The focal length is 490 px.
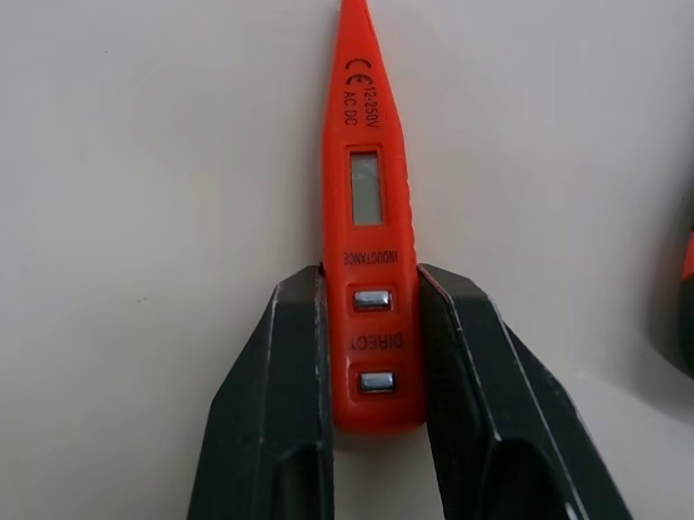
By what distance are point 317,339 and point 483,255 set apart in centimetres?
4.5

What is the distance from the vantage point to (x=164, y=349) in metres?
0.094

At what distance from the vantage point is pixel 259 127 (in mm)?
106

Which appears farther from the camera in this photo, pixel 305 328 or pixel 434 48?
pixel 434 48

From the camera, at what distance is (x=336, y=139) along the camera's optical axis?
0.099m

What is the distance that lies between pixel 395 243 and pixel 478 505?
0.045 metres

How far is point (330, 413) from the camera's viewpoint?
66 millimetres

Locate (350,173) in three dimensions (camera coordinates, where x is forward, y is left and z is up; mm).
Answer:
(96, -1, 17)

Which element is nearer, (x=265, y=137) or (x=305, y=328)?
(x=305, y=328)

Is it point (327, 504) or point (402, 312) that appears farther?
point (402, 312)

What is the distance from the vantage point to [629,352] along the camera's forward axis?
0.093 m

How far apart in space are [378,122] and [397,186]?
15 mm

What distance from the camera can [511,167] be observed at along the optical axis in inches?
4.07

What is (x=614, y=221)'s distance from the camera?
0.332 feet

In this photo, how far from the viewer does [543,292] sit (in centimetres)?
9.6

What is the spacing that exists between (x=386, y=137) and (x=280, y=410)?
0.059 m

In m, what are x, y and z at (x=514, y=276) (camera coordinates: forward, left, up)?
(0.097, -0.033, -0.003)

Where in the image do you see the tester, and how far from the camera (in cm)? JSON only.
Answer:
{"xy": [371, 212], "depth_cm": 9.3}
